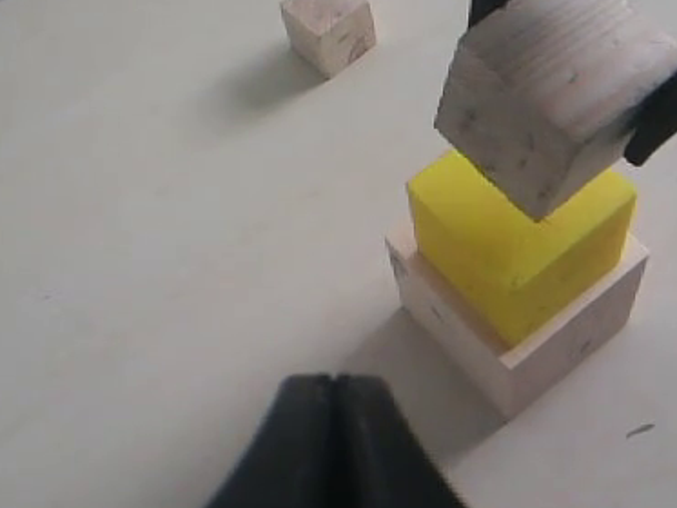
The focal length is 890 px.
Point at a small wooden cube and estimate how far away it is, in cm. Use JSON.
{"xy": [329, 26], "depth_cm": 51.2}
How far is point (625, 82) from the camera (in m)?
0.241
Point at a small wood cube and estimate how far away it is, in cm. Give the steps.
Position in the image: (547, 80)
Opposite edges: (476, 166), (628, 5)
Size in the image = √((628 − 476)² + (166 − 5)²) = 221 px
Actual size ≈ 6.3 cm
Distance from the camera = focal length × actual size / size in the image = 890 × 6.3 / 221 = 25.4 cm
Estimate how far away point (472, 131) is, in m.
0.267
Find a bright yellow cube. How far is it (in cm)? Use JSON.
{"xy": [520, 267], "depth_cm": 31.3}
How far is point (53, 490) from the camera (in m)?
0.448
